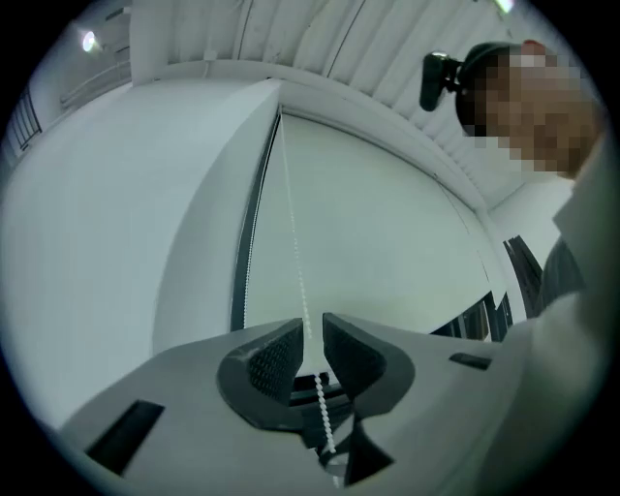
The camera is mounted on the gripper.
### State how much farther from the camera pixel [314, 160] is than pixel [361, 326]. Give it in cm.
43.8 cm

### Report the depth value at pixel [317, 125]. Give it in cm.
75.6 cm

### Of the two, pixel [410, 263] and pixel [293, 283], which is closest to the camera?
pixel [293, 283]

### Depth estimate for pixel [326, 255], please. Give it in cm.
32.6 cm

